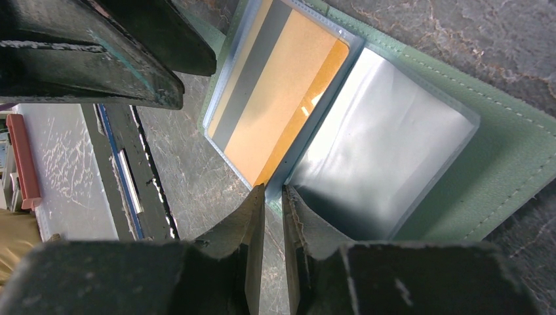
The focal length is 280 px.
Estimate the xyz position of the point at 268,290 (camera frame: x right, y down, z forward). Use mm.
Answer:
(-5, 81, 173)

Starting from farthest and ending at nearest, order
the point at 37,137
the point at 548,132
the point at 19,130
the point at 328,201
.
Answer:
the point at 19,130
the point at 37,137
the point at 328,201
the point at 548,132

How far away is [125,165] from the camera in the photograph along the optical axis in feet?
0.96

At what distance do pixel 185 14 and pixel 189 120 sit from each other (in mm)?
75

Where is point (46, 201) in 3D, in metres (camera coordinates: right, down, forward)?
(-0.442, 0.082, 0.539)

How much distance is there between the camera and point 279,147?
0.456 feet

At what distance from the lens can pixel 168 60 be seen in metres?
0.15

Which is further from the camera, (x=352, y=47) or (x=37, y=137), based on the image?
(x=37, y=137)

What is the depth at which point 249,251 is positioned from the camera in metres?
0.07

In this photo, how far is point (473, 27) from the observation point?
0.10 m

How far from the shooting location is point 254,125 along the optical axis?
149 mm

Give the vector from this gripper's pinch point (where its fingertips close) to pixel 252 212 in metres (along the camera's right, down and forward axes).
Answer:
(-0.007, 0.003, -0.047)

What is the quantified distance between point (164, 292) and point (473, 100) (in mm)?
107

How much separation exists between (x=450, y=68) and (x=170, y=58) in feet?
0.44

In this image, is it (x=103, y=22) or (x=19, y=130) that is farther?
(x=19, y=130)

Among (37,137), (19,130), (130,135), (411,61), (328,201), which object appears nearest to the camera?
(411,61)

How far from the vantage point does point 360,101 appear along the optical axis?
4.58 inches

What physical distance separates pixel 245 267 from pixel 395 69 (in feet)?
0.29

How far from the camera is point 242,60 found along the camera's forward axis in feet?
0.49

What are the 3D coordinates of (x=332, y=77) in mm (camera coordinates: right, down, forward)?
(23, -34, 118)

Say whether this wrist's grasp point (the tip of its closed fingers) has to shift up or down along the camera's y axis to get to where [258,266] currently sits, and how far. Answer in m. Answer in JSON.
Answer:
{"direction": "down", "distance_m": 0.021}

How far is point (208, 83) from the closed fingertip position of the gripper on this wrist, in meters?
0.09

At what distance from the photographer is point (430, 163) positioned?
10.2cm

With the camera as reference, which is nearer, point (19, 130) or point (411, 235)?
point (411, 235)

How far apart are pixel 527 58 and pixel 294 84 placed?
8.2cm

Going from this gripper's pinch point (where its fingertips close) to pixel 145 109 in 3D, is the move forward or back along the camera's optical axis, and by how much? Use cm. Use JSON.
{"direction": "forward", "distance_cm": 10.6}

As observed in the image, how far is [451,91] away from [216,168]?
0.476 ft
